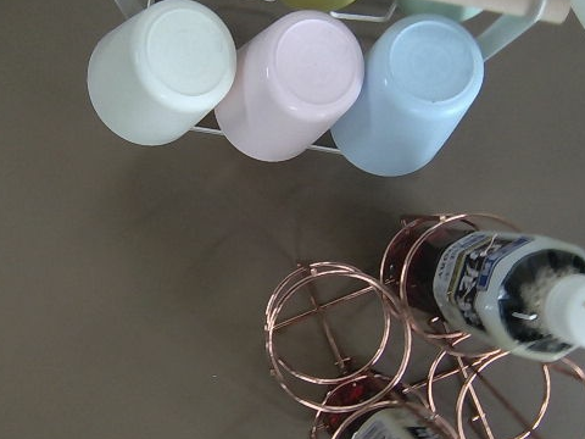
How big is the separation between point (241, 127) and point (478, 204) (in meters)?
0.230

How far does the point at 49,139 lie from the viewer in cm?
44.5

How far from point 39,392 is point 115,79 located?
0.926 ft

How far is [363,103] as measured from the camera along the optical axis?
323 millimetres

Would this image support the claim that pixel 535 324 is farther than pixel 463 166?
No

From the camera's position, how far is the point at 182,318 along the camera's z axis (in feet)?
1.492

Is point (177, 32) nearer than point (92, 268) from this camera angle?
Yes

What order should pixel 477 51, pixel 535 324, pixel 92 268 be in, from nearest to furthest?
pixel 535 324 < pixel 477 51 < pixel 92 268

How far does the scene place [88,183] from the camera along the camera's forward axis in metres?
0.448

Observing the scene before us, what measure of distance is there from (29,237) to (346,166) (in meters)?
0.261

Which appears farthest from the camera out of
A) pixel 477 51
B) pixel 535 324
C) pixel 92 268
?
pixel 92 268

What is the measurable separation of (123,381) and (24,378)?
0.081 meters

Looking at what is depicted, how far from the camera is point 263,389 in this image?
0.461m

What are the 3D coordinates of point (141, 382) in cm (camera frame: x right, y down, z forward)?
(-12.4, 13.4, 45.3)

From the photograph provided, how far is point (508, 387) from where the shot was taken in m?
0.475

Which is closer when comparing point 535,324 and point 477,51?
point 535,324

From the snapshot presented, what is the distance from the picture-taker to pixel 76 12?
445 mm

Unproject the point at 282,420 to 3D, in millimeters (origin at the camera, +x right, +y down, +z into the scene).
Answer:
(-8, 166, 462)

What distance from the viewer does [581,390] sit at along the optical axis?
1.574ft

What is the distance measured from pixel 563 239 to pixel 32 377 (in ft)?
1.474

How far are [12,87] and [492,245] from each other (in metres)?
0.373

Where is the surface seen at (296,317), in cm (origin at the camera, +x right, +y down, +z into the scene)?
(0.3, 8.0, 46.1)

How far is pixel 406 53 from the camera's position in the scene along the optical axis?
0.309 metres
